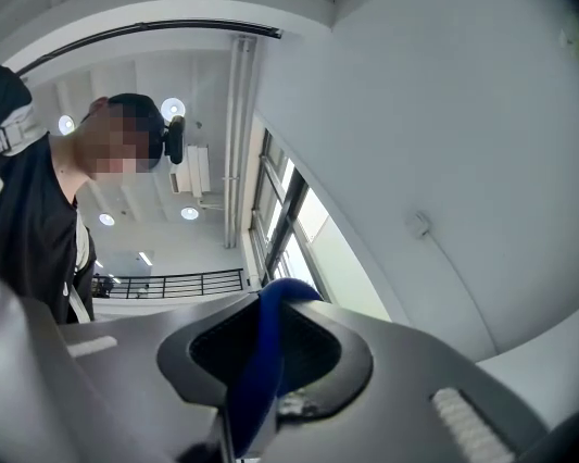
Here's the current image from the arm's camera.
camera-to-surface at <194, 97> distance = 8.3 feet
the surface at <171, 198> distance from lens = 13.1 feet
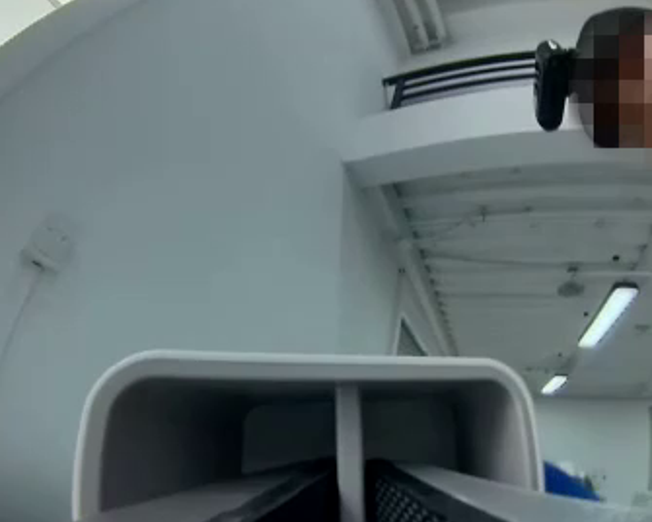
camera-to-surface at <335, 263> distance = 4.5 feet
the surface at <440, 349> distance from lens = 10.8 feet
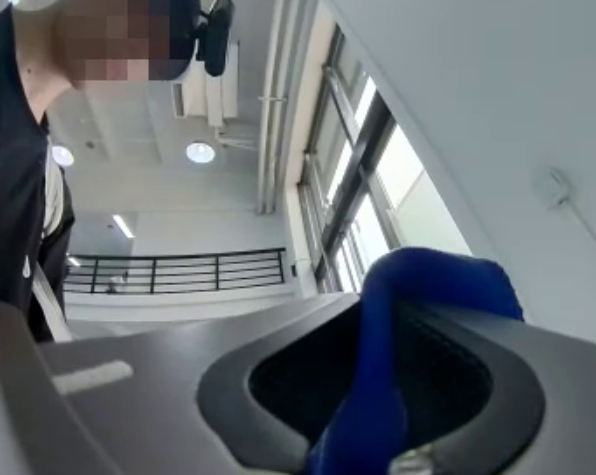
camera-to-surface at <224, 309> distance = 16.9 feet
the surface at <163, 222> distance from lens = 17.9 feet
